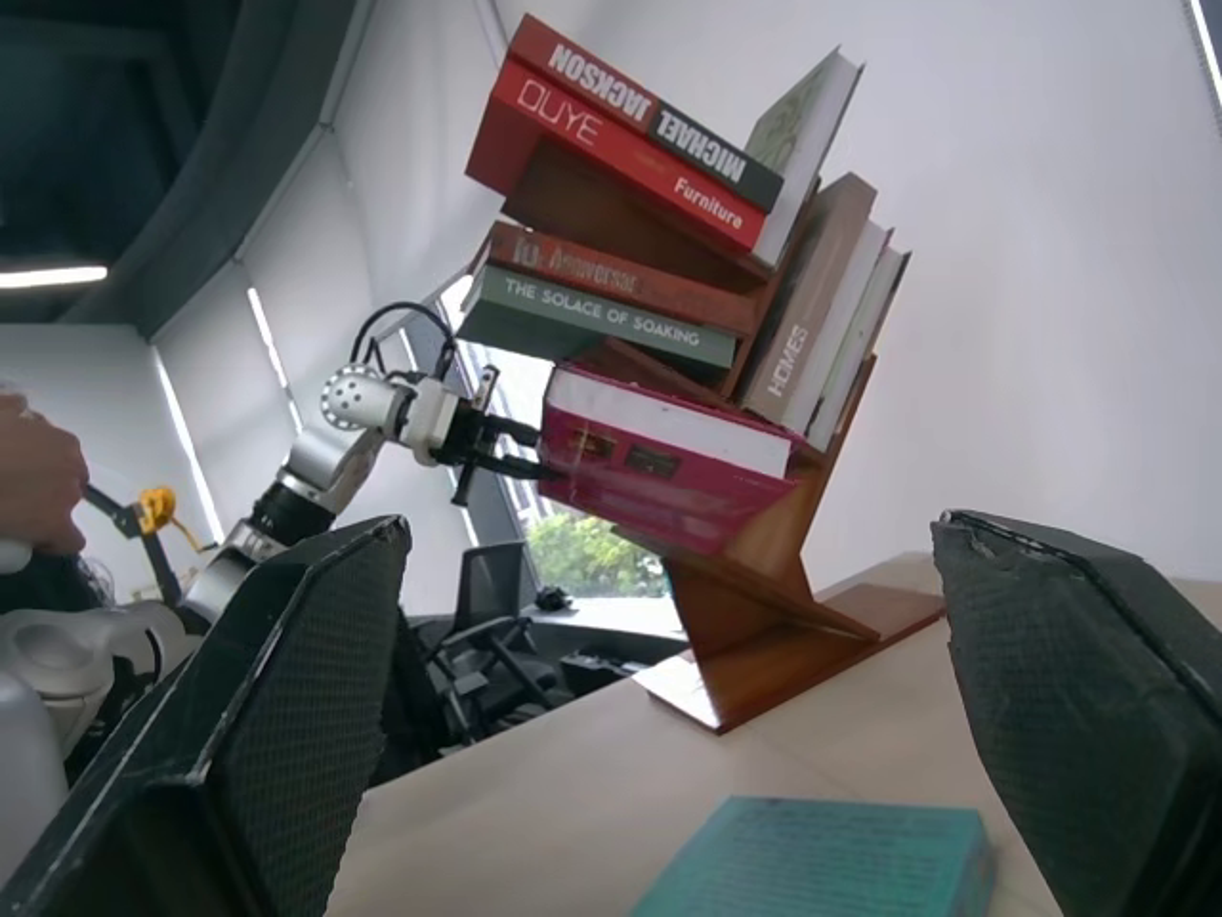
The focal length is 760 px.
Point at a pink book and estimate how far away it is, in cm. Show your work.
Location: (663, 467)
Edge pixels: (542, 431), (774, 501)
Size in pixels = √((774 − 542)² + (501 − 431)²) = 242 px
Physical size ≈ 16.6 cm
Depth = focal length × physical size / size in pixels = 760 × 16.6 / 242 = 52.1 cm
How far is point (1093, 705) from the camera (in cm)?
6.7
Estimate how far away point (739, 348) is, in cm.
56.5
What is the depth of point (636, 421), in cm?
49.1
